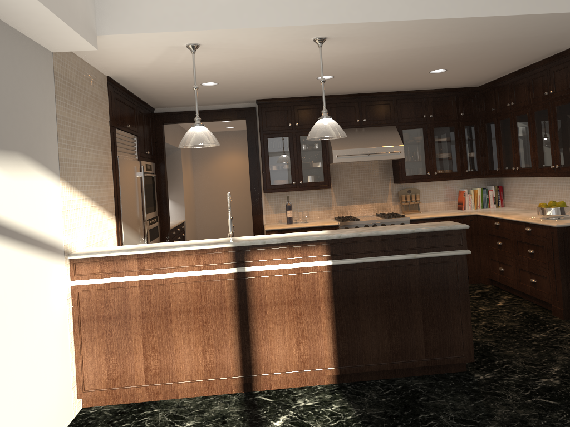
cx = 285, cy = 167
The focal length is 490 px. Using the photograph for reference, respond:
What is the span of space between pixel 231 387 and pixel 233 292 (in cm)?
70

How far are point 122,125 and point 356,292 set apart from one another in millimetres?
2987

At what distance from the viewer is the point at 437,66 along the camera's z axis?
17.0 feet

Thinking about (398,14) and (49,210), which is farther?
(398,14)

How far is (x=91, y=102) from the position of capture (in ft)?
13.5

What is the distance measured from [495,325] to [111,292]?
136 inches

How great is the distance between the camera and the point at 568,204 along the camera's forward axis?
545 cm

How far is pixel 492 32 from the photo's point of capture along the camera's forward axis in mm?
4008

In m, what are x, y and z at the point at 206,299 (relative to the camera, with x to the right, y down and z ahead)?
(-0.55, 0.94, 3.47)

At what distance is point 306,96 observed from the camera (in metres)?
6.56

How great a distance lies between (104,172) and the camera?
14.3ft

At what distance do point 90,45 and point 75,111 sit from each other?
2.17 ft

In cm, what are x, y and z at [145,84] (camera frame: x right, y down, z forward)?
(-145, -86, 512)

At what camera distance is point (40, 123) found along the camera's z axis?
122 inches

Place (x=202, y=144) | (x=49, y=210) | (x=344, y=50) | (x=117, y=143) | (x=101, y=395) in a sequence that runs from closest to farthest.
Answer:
(x=49, y=210) < (x=101, y=395) < (x=202, y=144) < (x=344, y=50) < (x=117, y=143)

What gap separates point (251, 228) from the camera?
1030cm

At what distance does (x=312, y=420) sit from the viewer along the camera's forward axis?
3.06 metres

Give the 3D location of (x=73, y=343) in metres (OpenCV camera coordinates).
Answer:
(-1.46, 1.22, 3.39)

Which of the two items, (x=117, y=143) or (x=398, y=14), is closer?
(x=398, y=14)

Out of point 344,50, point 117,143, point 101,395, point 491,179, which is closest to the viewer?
point 101,395

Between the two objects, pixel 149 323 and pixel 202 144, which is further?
pixel 202 144

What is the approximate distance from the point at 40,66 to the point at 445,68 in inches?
157

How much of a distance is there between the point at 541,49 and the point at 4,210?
15.4 feet
